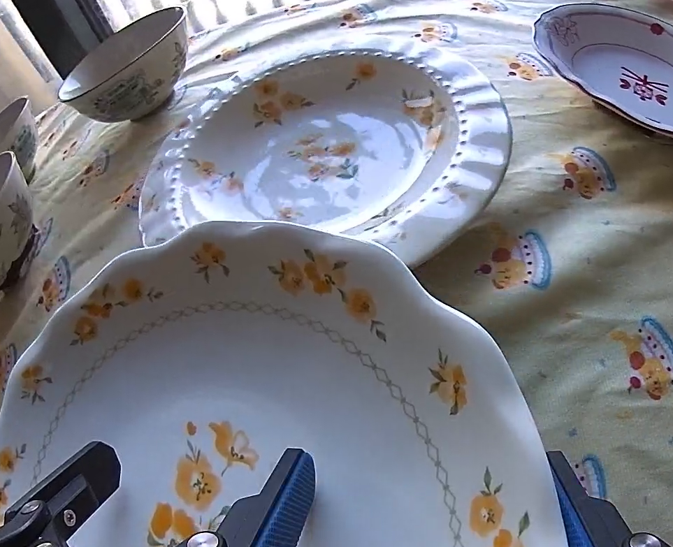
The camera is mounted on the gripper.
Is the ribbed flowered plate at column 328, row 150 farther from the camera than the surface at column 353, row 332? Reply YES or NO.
YES.
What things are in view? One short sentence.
Flowered plates, several bowls or cups, a red-patterned dish, a patterned tablecloth and parts of a gripper are in view.
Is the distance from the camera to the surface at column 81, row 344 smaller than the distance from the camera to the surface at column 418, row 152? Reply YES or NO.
YES.
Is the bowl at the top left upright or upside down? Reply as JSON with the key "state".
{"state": "upright"}
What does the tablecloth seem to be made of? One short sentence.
The tablecloth seems to be made of fabric.
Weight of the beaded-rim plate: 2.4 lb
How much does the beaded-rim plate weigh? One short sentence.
The beaded-rim plate weighs 2.4 lb.
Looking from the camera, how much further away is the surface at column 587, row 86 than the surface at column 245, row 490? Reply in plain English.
The surface at column 587, row 86 is farther by 83 millimetres.
